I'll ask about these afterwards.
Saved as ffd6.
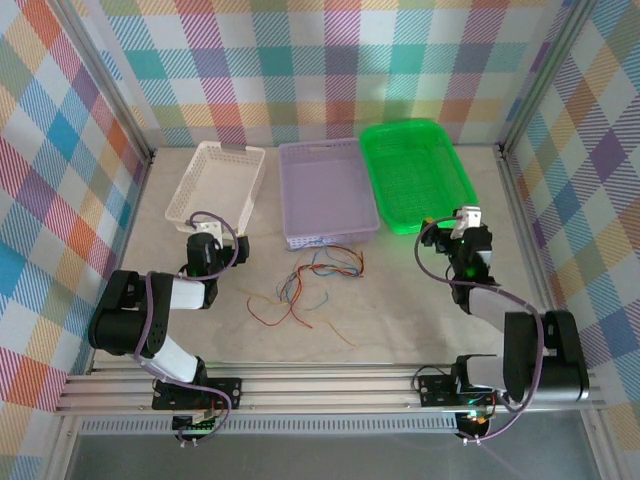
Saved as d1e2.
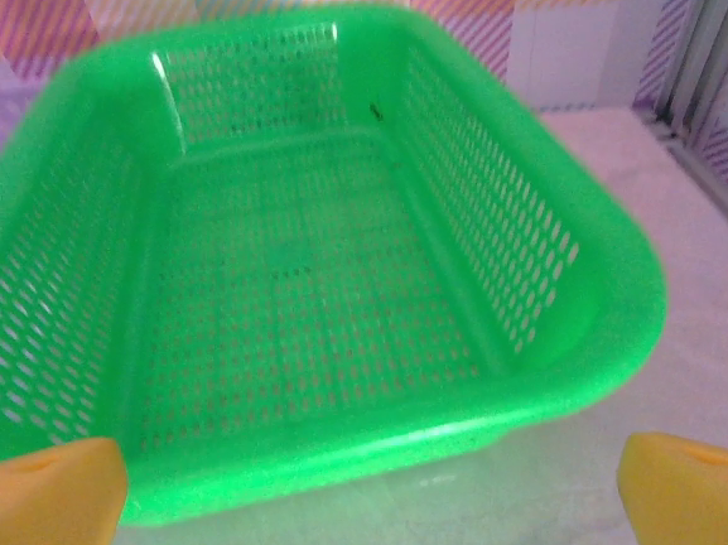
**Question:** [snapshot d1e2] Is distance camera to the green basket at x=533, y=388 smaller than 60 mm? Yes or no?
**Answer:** no

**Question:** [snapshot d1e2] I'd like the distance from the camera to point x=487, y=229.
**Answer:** 266 mm

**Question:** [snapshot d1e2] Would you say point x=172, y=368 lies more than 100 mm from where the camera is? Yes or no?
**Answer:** yes

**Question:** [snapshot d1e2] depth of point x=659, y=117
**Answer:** 470 mm

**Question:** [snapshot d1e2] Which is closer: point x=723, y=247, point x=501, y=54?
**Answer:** point x=723, y=247

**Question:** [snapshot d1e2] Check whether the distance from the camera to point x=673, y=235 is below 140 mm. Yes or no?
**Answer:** no

